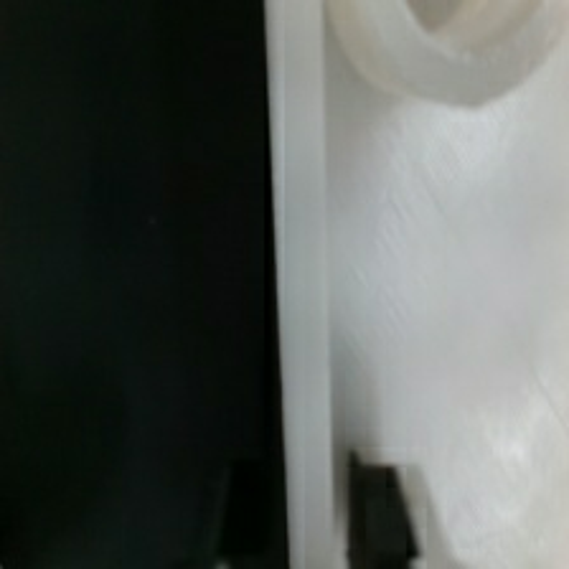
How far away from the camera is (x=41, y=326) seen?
0.09 metres

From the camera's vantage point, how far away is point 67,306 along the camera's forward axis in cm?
8.9

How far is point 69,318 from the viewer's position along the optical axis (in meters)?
0.09

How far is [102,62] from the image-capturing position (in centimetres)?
8.2

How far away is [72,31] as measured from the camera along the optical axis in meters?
0.08

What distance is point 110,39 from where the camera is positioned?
0.08 metres

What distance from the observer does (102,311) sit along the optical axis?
0.09 metres

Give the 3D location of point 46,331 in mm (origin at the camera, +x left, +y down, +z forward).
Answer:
(54, 6, 90)

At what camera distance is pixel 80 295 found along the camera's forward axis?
0.09 m

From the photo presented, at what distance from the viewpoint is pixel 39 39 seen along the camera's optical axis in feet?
0.26
